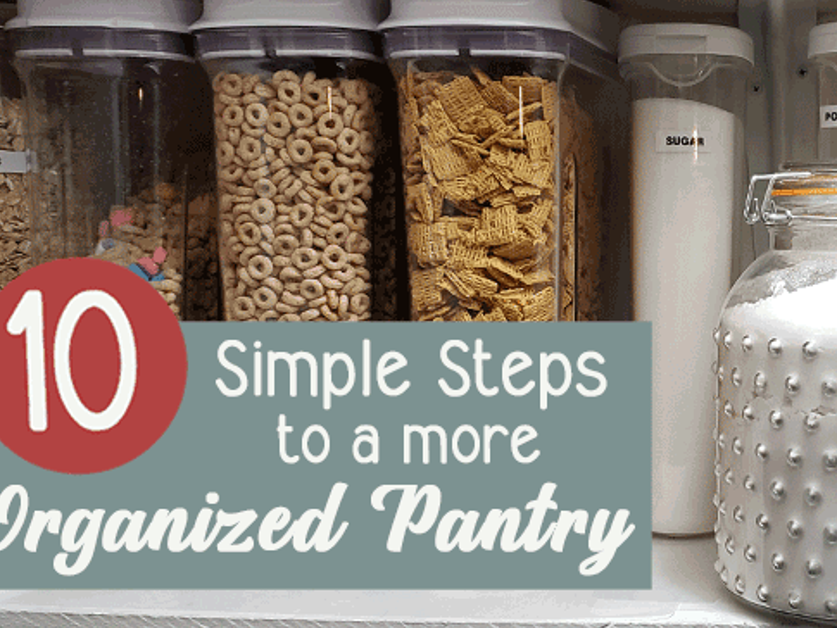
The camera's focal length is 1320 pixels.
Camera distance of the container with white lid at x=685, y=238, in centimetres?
The container with white lid at x=685, y=238 sits about 76.9 centimetres away.
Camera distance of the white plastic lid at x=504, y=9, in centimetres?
The white plastic lid at x=504, y=9 sits about 72.9 centimetres away.
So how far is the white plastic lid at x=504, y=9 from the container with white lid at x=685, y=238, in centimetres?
~16.8 centimetres
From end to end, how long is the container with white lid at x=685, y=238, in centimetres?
It's 29.8 centimetres long.
